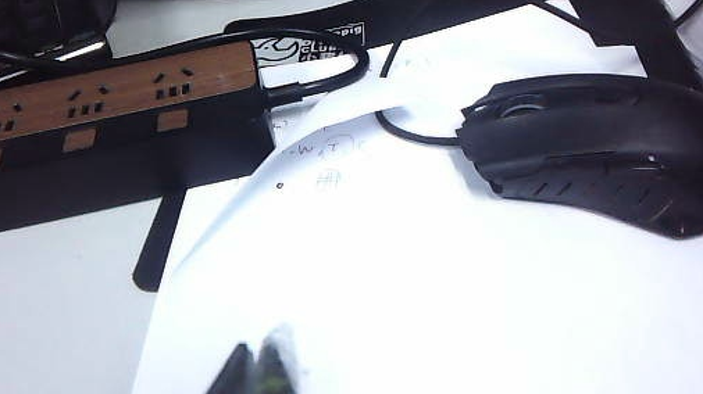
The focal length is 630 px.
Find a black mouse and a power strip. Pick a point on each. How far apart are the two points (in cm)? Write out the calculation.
Black mouse: at (611, 151), depth ≈ 24.2 cm
Power strip: at (56, 121), depth ≈ 30.0 cm
Offset in the image plane ≈ 23.6 cm
Depth offset = 30.0 - 24.2 = 5.8 cm
Distance = √(offset in the image plane² + depth offset²) = √(23.6² + 5.8²) = 24.3 cm
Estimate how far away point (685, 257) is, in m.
0.231
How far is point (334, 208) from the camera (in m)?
0.271
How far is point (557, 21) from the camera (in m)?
0.351
